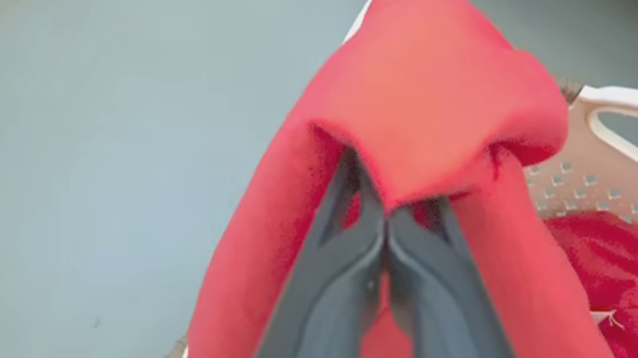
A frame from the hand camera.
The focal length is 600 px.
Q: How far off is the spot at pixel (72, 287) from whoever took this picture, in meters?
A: 0.396
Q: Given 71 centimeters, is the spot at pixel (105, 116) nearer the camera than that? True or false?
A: True.
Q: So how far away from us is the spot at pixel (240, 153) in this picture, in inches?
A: 16.8
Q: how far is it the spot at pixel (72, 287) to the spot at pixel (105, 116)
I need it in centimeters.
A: 12.4
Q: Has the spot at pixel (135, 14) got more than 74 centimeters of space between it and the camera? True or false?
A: False.
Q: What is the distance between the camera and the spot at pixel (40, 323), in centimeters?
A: 38.8
